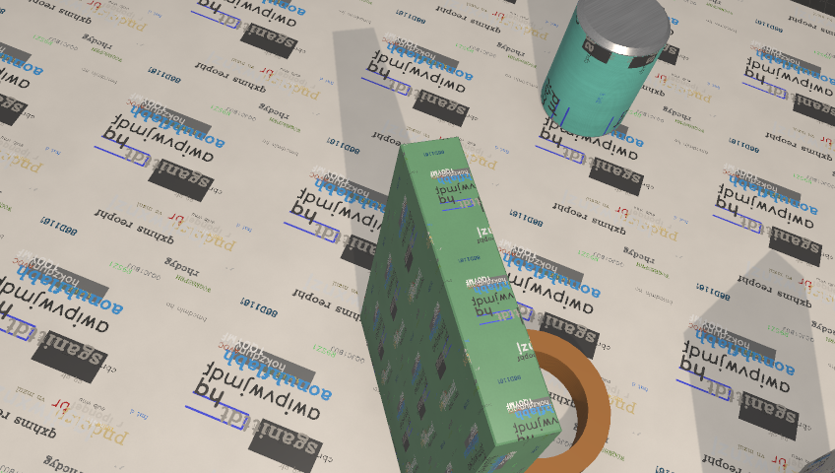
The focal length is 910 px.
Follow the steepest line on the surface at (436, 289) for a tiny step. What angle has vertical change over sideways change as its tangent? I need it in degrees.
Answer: around 90°
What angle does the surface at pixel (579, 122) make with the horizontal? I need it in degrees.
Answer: around 90°
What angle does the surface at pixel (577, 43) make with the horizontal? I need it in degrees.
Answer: around 90°
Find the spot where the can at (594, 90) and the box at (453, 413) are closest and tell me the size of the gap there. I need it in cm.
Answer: around 22.0 cm
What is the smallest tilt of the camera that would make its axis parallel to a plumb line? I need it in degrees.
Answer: around 31°
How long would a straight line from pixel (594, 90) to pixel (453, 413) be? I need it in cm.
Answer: around 34.9 cm
